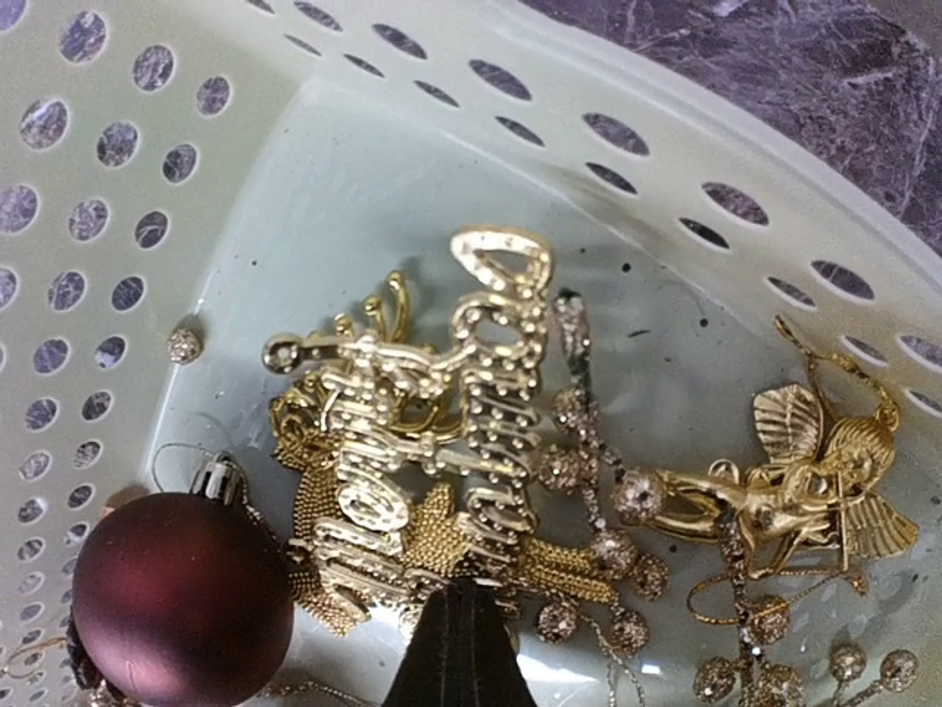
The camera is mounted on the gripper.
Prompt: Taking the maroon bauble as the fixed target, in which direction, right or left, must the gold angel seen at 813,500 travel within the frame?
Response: left

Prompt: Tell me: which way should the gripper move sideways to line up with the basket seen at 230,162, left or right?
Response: left

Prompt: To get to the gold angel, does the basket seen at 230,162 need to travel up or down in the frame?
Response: down

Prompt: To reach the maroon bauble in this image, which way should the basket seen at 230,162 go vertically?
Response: down

